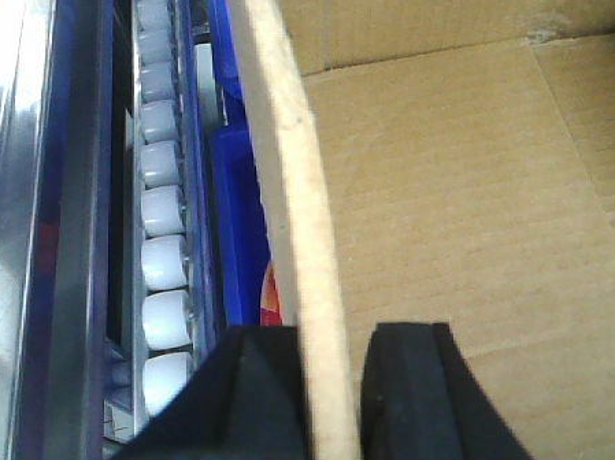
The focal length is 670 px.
Which is closer to where the photo was taken from, the spot at column 299, row 408 or the open carton located at column 521, row 260?
Answer:
The spot at column 299, row 408.
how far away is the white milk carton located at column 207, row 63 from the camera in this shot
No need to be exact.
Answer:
I can't find the white milk carton in this picture.
Give the 3D distance separating the spot at column 160, row 338 and the spot at column 426, row 286. No need to be exact.
Answer:
Around 0.18 meters, point to point.
distance from camera to the spot at column 367, row 292? No need to be exact.
Answer:
It's 0.32 meters away.
